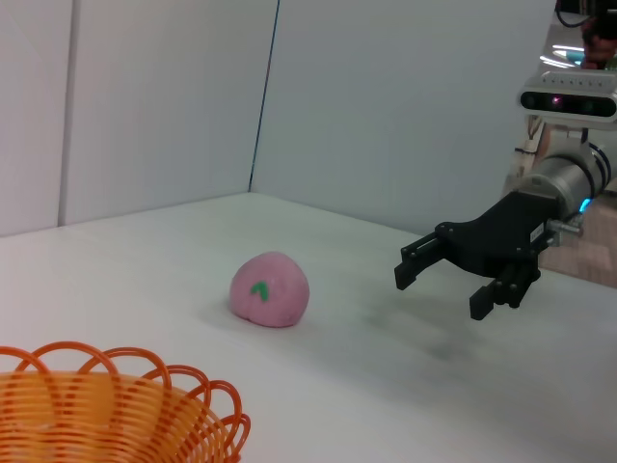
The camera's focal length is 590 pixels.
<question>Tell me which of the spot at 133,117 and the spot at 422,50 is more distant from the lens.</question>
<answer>Of the spot at 133,117 and the spot at 422,50, the more distant from the viewpoint is the spot at 422,50.</answer>
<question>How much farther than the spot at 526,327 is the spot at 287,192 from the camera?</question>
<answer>The extra depth of the spot at 287,192 over the spot at 526,327 is 12.9 inches.</answer>
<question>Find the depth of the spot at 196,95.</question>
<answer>The spot at 196,95 is at a depth of 28.0 inches.</answer>
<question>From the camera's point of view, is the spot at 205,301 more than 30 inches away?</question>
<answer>nope</answer>
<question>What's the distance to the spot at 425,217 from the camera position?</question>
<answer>The spot at 425,217 lies at roughly 31.6 inches from the camera.</answer>
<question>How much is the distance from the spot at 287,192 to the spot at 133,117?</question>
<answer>The distance from the spot at 287,192 to the spot at 133,117 is 11.4 inches.</answer>
